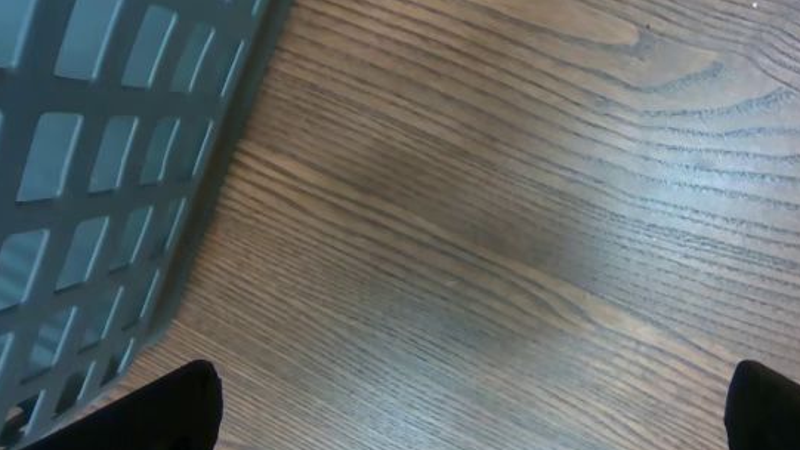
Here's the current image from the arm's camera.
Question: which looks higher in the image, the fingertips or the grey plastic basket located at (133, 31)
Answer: The grey plastic basket located at (133, 31) is higher in the image.

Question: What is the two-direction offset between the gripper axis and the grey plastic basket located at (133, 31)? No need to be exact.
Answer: Correction is 0.10 m to the left and 0.06 m up.

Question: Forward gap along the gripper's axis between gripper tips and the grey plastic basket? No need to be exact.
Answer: Estimated 0.08 m.

